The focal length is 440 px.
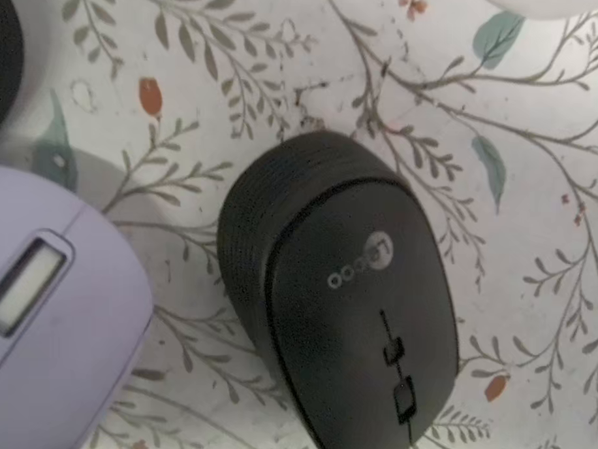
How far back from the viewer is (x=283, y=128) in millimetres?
139

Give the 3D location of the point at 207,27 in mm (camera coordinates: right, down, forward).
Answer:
(-27, -53, 128)

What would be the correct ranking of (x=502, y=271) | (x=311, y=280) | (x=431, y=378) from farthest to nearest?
(x=502, y=271) > (x=431, y=378) > (x=311, y=280)

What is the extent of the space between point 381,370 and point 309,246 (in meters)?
0.041

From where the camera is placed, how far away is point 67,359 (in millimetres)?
83

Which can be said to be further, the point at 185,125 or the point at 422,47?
the point at 422,47

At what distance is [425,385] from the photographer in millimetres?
138

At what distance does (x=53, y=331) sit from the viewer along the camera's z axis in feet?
0.269

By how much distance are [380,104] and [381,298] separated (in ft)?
0.216

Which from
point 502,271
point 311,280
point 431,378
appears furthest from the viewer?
point 502,271

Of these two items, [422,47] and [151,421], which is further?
[422,47]

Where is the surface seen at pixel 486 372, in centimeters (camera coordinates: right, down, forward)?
(7.2, 5.4, 17.9)

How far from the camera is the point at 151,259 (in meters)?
0.124

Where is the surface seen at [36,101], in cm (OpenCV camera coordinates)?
(-6.9, -3.0, 10.9)

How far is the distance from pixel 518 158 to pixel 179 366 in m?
0.146

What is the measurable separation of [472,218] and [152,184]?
0.118m

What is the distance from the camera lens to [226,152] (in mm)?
132

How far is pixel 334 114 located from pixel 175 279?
0.233 ft

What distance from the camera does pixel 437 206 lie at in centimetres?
16.6

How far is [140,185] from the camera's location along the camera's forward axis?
12.1 centimetres

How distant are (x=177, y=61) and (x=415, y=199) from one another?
3.01 inches

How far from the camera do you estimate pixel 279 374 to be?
119 millimetres

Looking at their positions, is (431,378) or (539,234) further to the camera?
(539,234)
